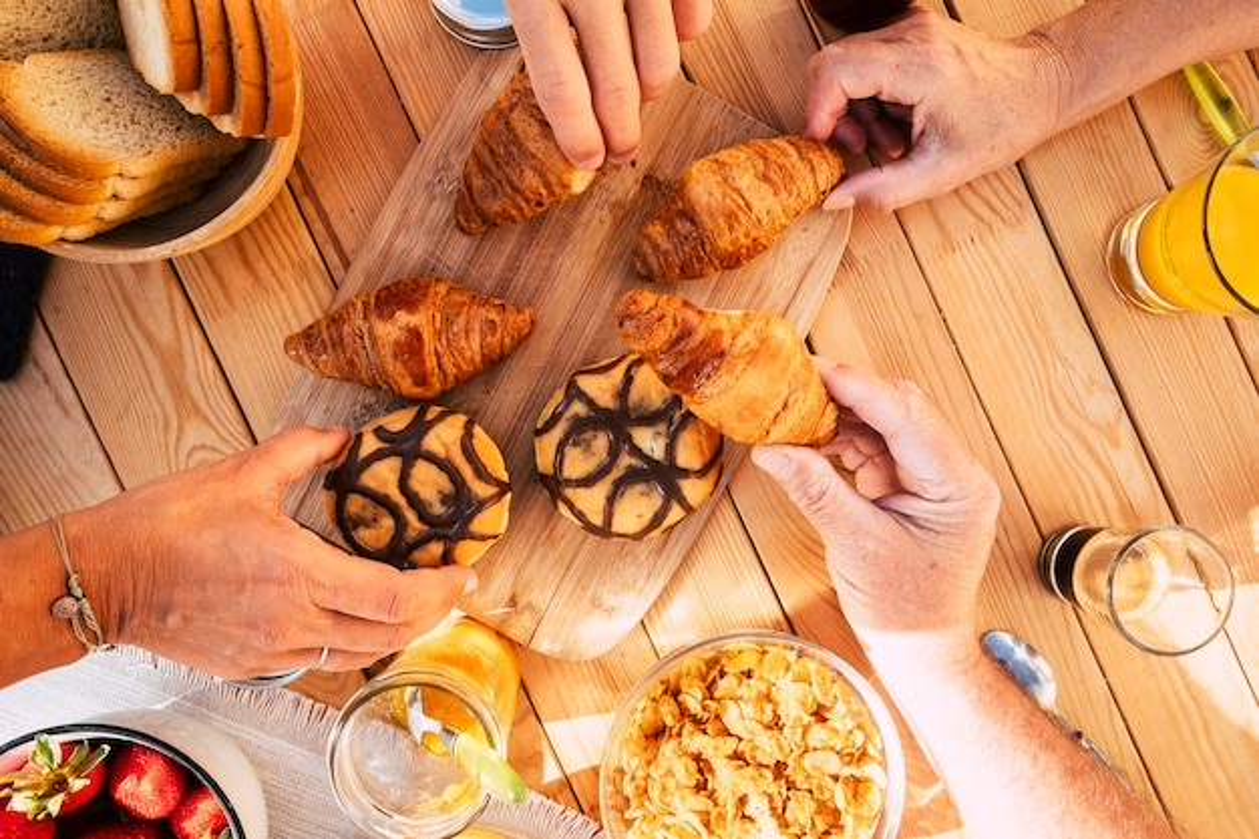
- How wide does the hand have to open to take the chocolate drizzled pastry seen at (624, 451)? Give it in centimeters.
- roughly 9.0 cm
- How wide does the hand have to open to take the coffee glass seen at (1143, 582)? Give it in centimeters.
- roughly 6.3 cm
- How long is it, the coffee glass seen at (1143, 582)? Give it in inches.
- 4.2 in end to end.
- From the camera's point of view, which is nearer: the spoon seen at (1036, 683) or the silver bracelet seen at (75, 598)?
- Looks like the silver bracelet.
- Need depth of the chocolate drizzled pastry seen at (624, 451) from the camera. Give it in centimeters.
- Close to 68.5 cm.
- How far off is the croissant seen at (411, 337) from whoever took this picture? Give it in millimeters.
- Its depth is about 679 mm.
